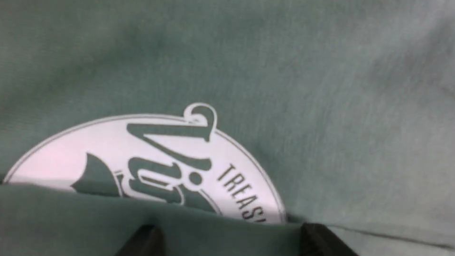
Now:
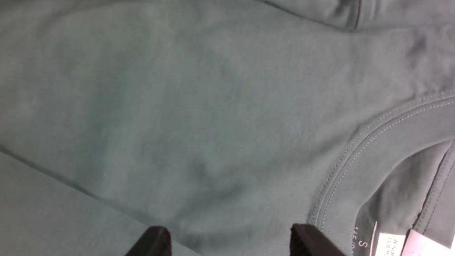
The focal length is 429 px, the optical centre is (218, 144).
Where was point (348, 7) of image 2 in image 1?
out of view
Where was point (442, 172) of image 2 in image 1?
out of view
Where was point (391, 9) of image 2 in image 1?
out of view
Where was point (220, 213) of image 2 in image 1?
out of view
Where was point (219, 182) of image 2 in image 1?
out of view
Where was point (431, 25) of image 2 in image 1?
out of view
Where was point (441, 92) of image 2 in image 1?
out of view
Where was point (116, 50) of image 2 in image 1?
out of view
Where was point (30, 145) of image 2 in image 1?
out of view
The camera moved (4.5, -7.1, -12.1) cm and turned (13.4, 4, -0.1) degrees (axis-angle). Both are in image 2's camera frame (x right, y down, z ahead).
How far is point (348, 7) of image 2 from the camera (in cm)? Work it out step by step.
Match in image 1: out of view, so can't triangulate
Depth ≈ 24.9 cm
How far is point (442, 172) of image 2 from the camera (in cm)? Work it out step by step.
Match in image 1: out of view, so can't triangulate
Depth ≈ 25.7 cm
